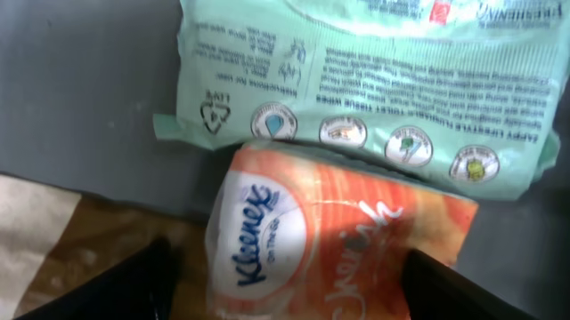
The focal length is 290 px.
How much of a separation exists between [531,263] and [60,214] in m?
0.171

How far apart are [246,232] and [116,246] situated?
5.8cm

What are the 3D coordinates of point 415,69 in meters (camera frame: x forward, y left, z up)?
(0.085, -0.038, 0.027)

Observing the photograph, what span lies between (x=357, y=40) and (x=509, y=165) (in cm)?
5.5

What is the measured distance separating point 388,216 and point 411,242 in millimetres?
13

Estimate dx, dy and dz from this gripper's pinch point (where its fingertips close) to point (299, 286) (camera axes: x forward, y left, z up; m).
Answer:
(-0.018, -0.005, 0.000)

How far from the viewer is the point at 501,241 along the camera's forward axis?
10.7 centimetres

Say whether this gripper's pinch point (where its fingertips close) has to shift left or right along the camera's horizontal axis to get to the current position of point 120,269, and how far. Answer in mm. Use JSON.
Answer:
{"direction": "left", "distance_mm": 41}

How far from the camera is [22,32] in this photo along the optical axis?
0.325 feet

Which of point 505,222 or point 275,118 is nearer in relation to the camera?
point 275,118

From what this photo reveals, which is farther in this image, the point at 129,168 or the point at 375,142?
the point at 129,168

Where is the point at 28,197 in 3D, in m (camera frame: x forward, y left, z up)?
(0.100, 0.090, -0.013)

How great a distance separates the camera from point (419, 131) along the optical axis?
8.2 centimetres

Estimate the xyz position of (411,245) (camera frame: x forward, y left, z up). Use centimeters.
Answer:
(8.2, -3.6, -2.4)

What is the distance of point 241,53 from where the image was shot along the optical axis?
86 mm

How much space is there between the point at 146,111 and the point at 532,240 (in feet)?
0.485

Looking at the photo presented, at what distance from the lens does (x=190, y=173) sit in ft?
0.339

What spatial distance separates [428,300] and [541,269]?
5.9 centimetres

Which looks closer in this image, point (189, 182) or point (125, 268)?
point (125, 268)

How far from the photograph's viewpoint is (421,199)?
7.8 centimetres

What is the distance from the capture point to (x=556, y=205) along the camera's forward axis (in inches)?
4.10

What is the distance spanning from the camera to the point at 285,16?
0.085 m

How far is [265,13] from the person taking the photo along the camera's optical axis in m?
0.085

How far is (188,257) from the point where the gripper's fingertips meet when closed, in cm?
3.3
